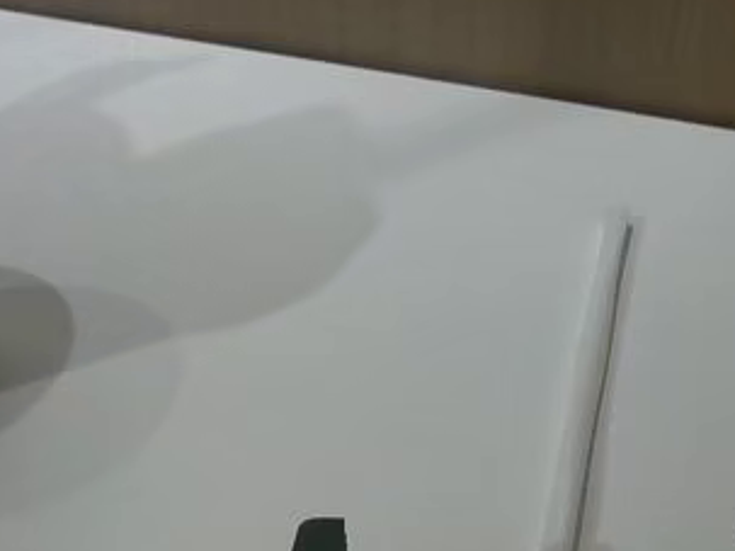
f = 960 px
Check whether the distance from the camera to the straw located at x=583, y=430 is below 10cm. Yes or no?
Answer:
No.
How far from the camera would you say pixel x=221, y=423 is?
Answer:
26.3cm.
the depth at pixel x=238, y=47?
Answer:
47.3cm.
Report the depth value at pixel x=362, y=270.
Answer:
31.8cm.
